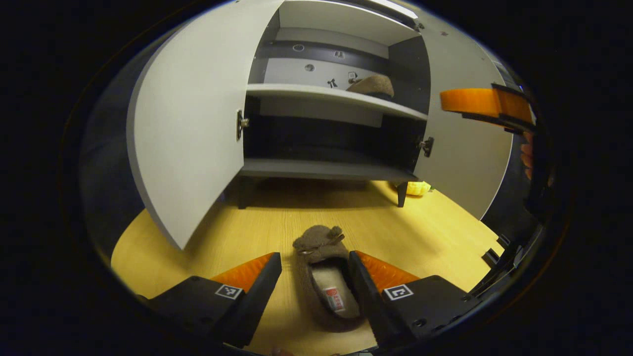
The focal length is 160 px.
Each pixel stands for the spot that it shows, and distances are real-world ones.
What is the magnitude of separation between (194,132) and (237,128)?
0.434 feet

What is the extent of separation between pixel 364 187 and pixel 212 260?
52.0 cm

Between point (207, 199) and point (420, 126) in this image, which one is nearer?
point (207, 199)

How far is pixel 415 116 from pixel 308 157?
326 mm

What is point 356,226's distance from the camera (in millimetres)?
353

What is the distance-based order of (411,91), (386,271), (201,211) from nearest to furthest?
(386,271)
(201,211)
(411,91)

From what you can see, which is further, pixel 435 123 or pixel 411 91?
pixel 411 91

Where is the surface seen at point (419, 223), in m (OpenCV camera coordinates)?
(0.300, 0.142, 0.374)

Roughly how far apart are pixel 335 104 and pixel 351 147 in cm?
20.5

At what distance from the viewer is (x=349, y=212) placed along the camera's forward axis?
40.5 centimetres

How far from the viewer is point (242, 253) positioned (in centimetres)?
24.0

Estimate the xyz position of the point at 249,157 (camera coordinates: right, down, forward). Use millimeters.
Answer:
(-169, -66, 373)

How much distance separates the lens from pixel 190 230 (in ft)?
0.399

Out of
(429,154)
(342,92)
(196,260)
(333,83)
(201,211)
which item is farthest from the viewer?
(333,83)

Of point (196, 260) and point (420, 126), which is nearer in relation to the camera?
point (196, 260)

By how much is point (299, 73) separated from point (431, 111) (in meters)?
0.465

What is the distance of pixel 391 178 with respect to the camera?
1.204 feet

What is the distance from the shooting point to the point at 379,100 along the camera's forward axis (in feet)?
0.971

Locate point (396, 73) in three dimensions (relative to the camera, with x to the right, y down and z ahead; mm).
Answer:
(316, -479, 427)

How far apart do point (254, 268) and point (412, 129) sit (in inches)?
20.70

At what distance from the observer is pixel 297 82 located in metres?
0.472

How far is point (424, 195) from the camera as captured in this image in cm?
54.3

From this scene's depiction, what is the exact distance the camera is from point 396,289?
0.063 metres
